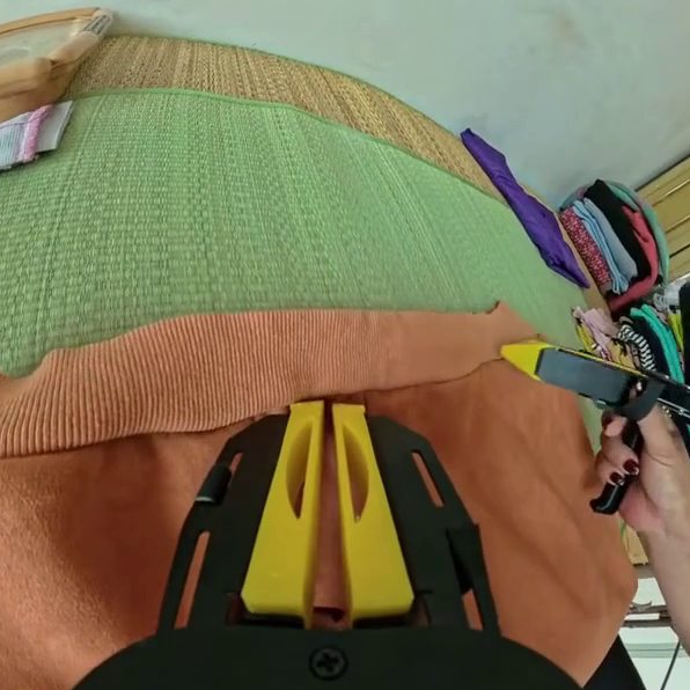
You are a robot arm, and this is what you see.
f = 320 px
Q1. How far is point (570, 288) from me, looking through this camera? A rough figure will do. Reply in plain English.
A1. Approximately 1.10 meters.

Q2. I need to know which is nearer the camera, the purple cloth at (522, 212) or the green woven mat at (207, 200). Reply in plain English.
A2. The closer one is the green woven mat.

Q3. How far is point (204, 154) from me, looking through this camera? A rough figure will do. Reply in plain English.
A3. It's about 0.40 meters away.

Q4. Which is the more faraway one, point (136, 177) or point (535, 299)? Reply in plain English.
A4. That would be point (535, 299).

